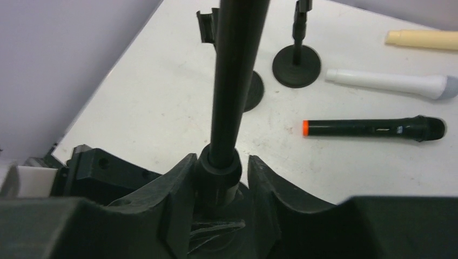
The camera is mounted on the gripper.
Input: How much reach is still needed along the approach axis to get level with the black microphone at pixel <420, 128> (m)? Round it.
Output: around 0.18 m
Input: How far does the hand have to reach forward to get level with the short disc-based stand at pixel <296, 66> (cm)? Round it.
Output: around 37 cm
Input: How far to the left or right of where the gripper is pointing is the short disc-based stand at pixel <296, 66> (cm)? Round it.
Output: 16 cm to the right
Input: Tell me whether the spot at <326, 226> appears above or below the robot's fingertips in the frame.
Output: below
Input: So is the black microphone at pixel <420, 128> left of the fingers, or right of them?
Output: right
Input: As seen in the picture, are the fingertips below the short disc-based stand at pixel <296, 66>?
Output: yes
